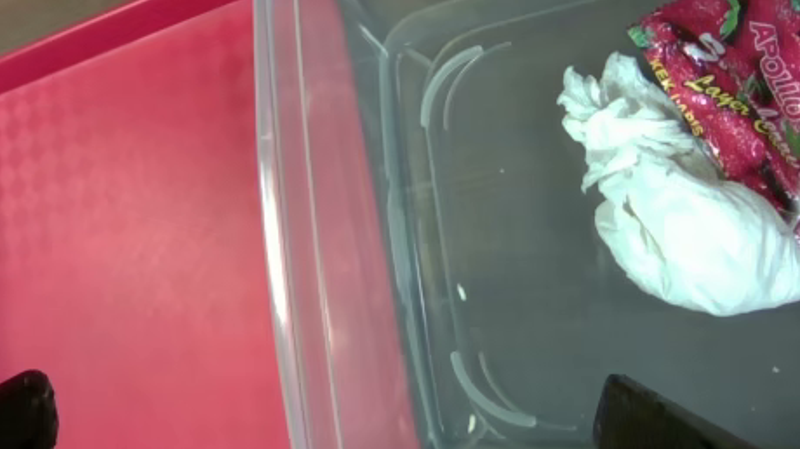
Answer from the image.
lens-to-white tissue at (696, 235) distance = 15.8 centimeters
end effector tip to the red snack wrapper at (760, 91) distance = 17.1 centimeters
